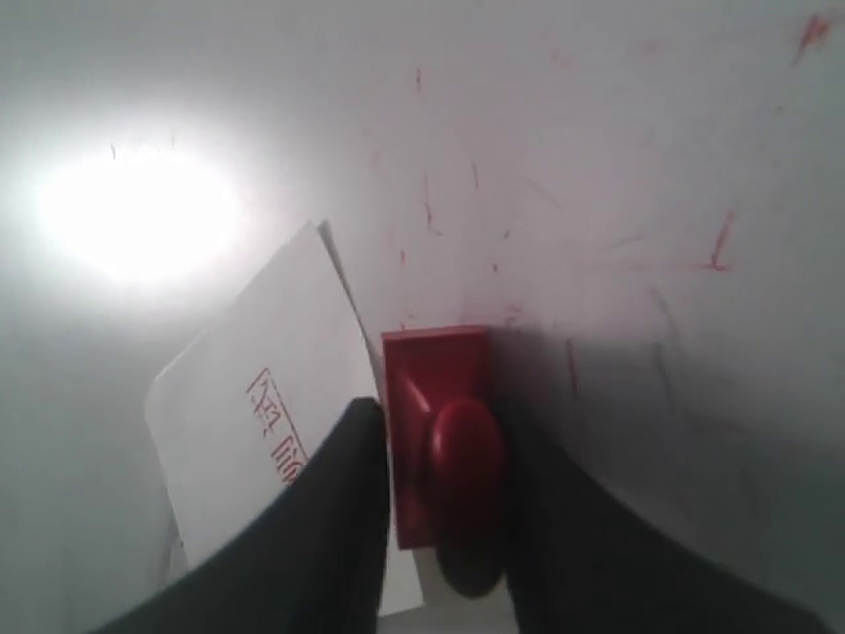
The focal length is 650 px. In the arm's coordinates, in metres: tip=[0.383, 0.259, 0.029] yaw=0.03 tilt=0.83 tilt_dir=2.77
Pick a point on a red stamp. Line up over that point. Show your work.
Red stamp: at (442, 423)
Where the gripper would land: (429, 470)
Error right in the picture: about 0.015 m
Error up in the picture: about 0.015 m
Picture right, in the arm's axes = (cos(yaw), sin(yaw)) = (cos(0.03), sin(0.03)) = (1.000, 0.030)
Picture up, in the arm's axes = (-sin(yaw), cos(yaw)) = (-0.030, 1.000)
Move = error right * picture right + error up * picture up = 0.015 * (1.000, 0.030) + 0.015 * (-0.030, 1.000) = (0.015, 0.015) m
New position = tip + move = (0.383, 0.259) + (0.015, 0.015) = (0.398, 0.274) m
Distance to move = sqrt(0.015^2 + 0.015^2) = 0.021 m
Lined up to begin with (within 0.02 m)? 0.021 >= 0.02, so no
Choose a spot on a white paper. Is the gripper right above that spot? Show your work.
White paper: at (252, 383)
Where the gripper would land: (429, 470)
Error right in the picture: about -0.090 m
Error up in the picture: about 0.000 m
Picture right, in the arm's axes = (cos(yaw), sin(yaw)) = (cos(0.03), sin(0.03)) = (1.000, 0.030)
Picture up, in the arm's axes = (-sin(yaw), cos(yaw)) = (-0.030, 1.000)
Move = error right * picture right + error up * picture up = -0.090 * (1.000, 0.030) + 0.000 * (-0.030, 1.000) = (-0.090, -0.003) m
New position = tip + move = (0.383, 0.259) + (-0.090, -0.003) = (0.293, 0.256) m
Distance to move = sqrt((-0.090)^2 + (-0.003)^2) = 0.090 m
Lined up (within 0.02 m)? 0.090 >= 0.02, so no
